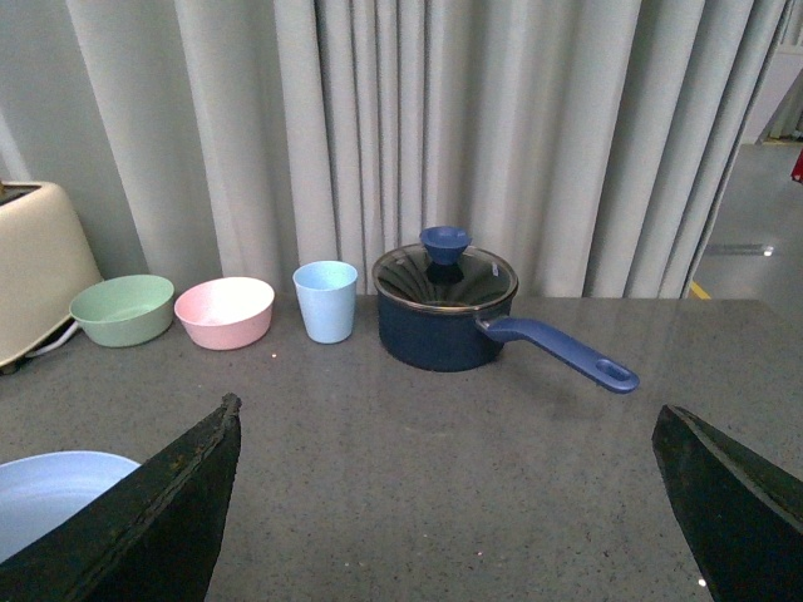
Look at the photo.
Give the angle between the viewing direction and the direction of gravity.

about 62°

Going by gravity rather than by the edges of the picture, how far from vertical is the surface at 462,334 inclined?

about 8°

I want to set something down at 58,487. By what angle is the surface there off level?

about 33°

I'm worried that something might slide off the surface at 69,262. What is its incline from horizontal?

about 86°

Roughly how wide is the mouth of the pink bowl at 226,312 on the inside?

about 113 mm

